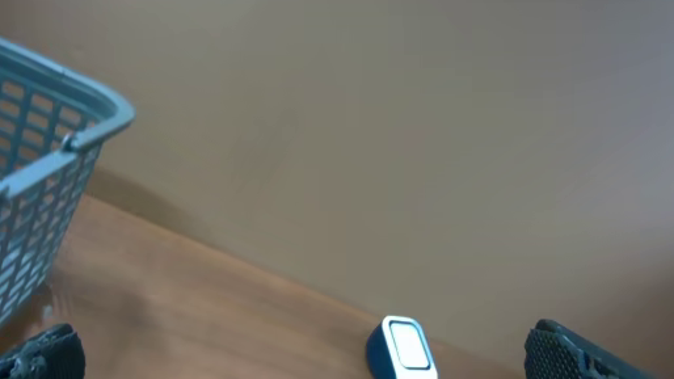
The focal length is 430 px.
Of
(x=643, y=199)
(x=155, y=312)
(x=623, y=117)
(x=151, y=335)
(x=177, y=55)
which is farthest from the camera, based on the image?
(x=643, y=199)

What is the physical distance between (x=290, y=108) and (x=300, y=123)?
32 mm

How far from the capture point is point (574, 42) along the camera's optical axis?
0.69 meters

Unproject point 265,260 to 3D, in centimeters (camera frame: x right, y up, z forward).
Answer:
(-13.9, -13.7, 81.7)

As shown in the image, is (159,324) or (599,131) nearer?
(159,324)

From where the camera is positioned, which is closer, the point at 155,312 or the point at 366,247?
the point at 155,312

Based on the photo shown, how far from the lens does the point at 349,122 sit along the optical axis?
72.0cm

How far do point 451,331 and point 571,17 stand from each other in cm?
60.9

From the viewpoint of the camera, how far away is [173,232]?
30.68 inches

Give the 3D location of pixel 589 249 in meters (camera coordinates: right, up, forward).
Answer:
(0.473, -0.114, 0.830)

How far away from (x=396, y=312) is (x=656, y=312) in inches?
20.45

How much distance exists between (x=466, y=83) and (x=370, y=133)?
171mm

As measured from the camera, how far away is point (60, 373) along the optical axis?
3.14 inches

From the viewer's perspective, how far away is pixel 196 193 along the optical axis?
758 mm

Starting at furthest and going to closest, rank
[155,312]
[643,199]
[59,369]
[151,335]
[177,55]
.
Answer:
[643,199] > [177,55] > [155,312] > [151,335] > [59,369]

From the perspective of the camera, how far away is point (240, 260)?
807mm

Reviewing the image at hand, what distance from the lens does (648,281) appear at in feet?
2.83

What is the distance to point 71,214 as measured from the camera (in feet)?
1.50

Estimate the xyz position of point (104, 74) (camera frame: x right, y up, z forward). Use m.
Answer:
(-0.382, 0.189, 0.672)

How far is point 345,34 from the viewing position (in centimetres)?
66.9

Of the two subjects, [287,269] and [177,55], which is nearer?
[177,55]

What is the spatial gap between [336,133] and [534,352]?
2.126 ft

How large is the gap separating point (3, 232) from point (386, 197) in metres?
0.58
